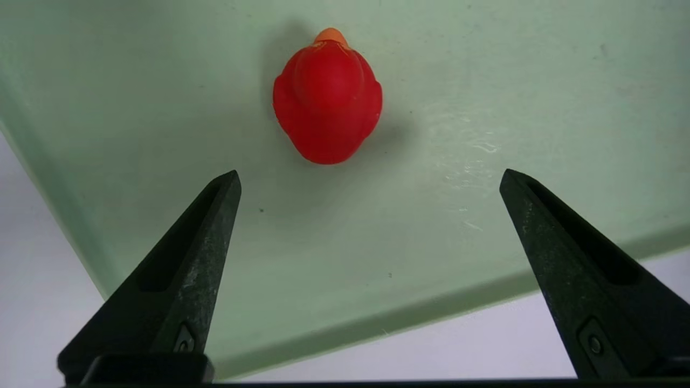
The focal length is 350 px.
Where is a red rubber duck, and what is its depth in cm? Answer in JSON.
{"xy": [328, 97], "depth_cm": 12.5}
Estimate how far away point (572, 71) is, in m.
0.165
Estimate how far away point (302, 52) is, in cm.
14.0
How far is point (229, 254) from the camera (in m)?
0.185
